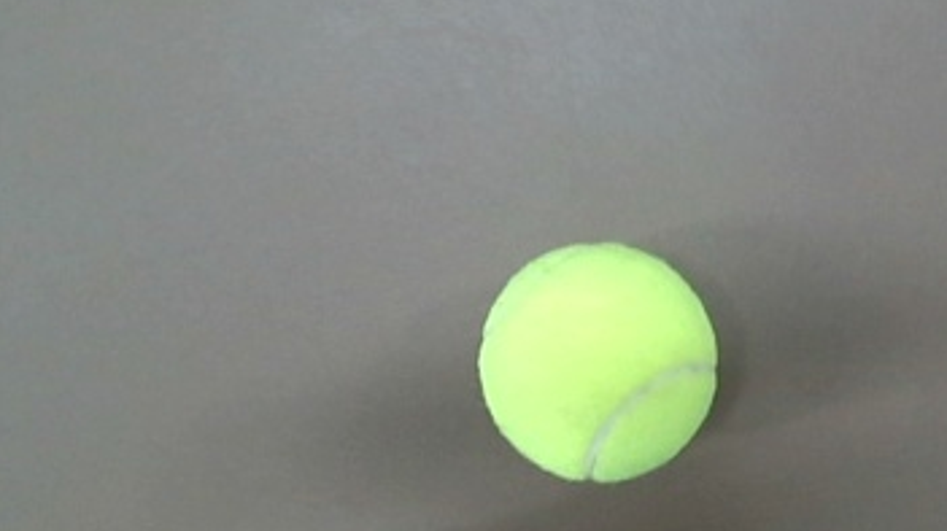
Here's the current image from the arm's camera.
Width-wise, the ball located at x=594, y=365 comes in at 6.5 cm.
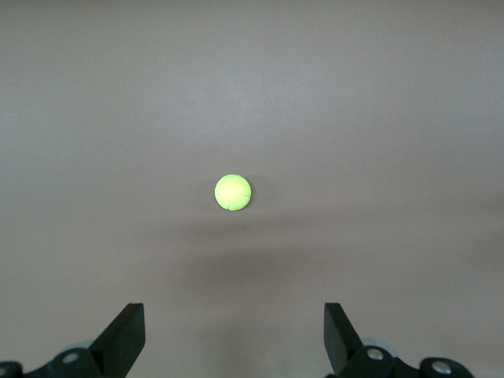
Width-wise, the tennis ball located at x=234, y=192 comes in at 6.7 cm.
